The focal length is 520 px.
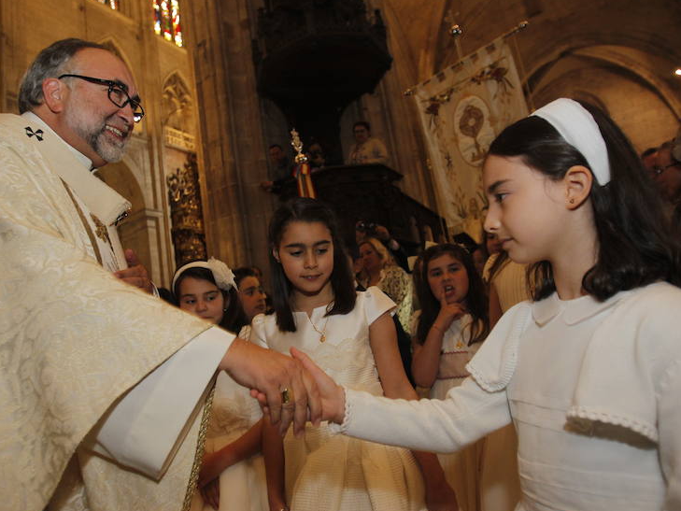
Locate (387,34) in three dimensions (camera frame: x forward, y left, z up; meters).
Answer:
(7.49, -0.66, 3.16)

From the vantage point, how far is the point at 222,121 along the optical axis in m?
7.33

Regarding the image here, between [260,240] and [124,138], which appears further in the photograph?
[260,240]

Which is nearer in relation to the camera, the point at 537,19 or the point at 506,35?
the point at 506,35

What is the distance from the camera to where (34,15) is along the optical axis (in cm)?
1557

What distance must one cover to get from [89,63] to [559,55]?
18546 millimetres

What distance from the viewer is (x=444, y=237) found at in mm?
8448

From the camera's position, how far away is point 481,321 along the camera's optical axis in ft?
9.79

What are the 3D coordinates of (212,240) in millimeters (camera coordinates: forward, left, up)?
(7378, 1842, 214)

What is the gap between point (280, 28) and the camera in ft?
22.3

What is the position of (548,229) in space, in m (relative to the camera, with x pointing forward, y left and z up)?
(1.26, -0.49, 0.06)

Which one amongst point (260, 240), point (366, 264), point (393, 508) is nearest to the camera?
point (393, 508)

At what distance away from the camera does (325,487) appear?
183 cm

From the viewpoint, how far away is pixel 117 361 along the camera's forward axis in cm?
111

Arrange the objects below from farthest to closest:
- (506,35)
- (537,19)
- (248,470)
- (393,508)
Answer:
(537,19), (506,35), (248,470), (393,508)

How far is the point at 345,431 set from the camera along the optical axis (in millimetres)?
1364

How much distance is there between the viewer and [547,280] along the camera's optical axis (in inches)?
55.7

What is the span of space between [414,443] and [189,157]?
2054cm

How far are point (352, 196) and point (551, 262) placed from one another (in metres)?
5.02

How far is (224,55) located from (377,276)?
4.61 meters

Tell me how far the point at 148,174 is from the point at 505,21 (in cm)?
1282

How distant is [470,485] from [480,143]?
4652mm
